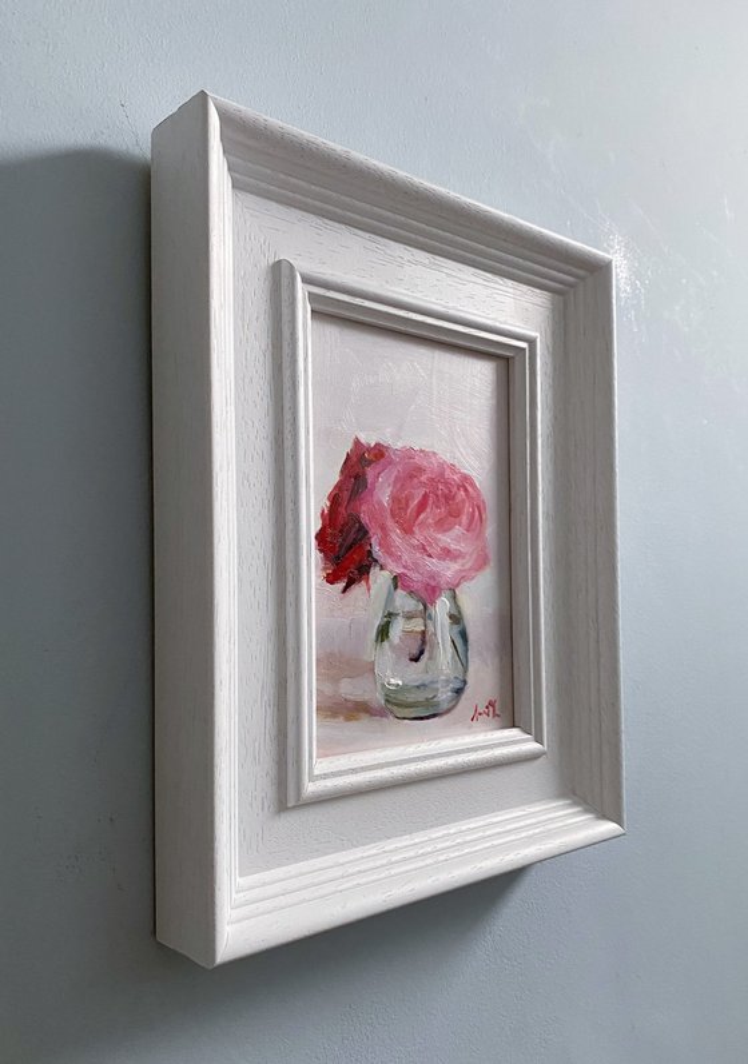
Input: how big is the canvas lengthwise
A rough figure will do.
Output: 7 inches, roughly.
Input: Check the length of the white wooden frame at (214, 534). A rough figure will do.
Output: Probably 12 inches.
Input: How far does the white wooden frame at (214, 534) lie from the point of view of this shot? A rough figure will do.
Output: Its depth is about 22 inches.
Input: What does the framed painting at (367, 534) measure lengthwise? A rough figure will do.
Output: It measures roughly 13 inches.
